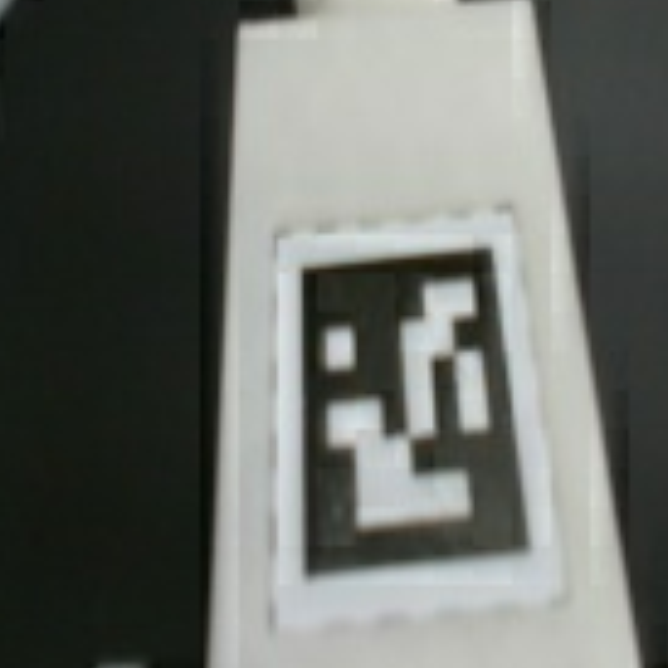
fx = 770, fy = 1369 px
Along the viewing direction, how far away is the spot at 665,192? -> In camera coordinates, the spot at 665,192 has a depth of 0.187m.
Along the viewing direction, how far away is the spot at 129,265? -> In camera coordinates, the spot at 129,265 has a depth of 0.196m.
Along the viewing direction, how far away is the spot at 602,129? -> In camera coordinates, the spot at 602,129 has a depth of 0.192m.
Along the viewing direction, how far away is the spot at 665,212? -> In camera coordinates, the spot at 665,212 has a depth of 0.186m.
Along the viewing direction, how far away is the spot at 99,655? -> In camera coordinates, the spot at 99,655 has a depth of 0.178m.
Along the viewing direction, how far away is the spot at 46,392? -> In camera coordinates, the spot at 46,392 has a depth of 0.191m.
